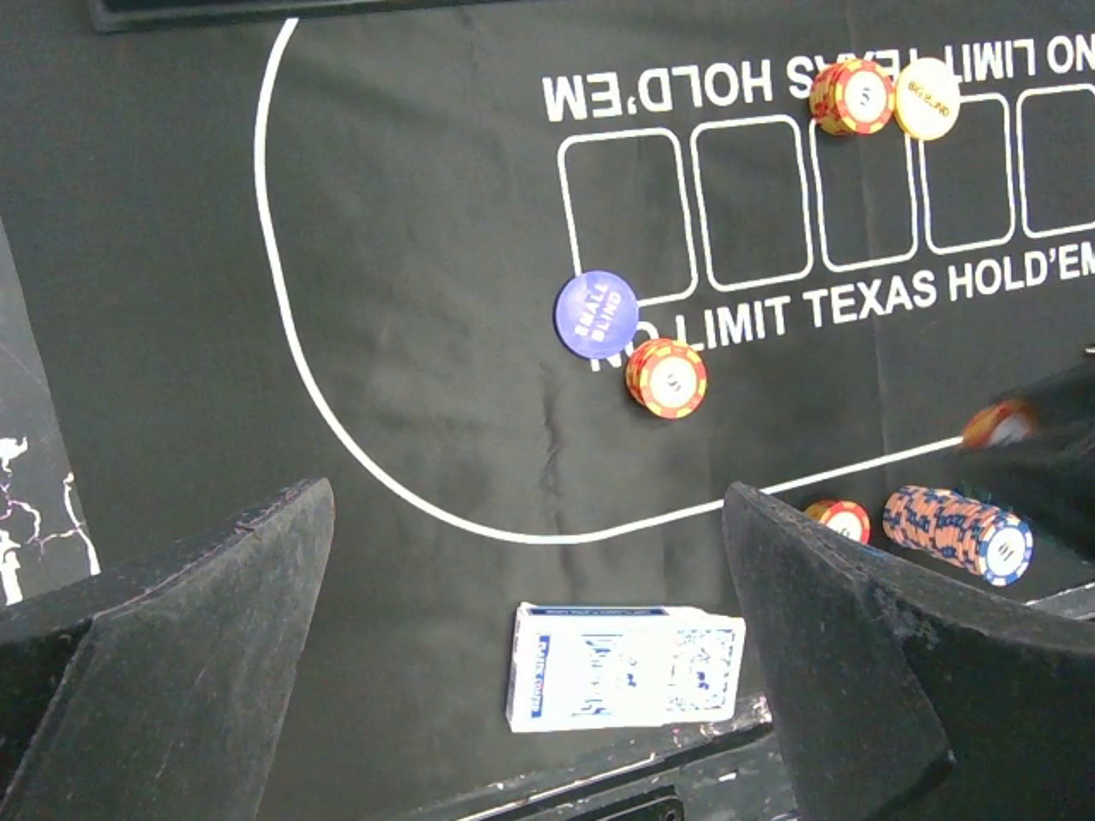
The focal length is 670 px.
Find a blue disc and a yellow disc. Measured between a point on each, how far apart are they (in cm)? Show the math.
Blue disc: pixel (599, 307), depth ≈ 36.7 cm
Yellow disc: pixel (929, 94), depth ≈ 40.8 cm
Offset in the image plane ≈ 25.0 cm
Depth offset = 40.8 - 36.7 = 4.1 cm
Straight-line distance = √(offset in the image plane² + depth offset²) = √(25.0² + 4.1²) = 25.3 cm
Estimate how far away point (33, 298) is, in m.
0.30
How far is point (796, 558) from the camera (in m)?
0.11
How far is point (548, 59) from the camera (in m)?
0.35
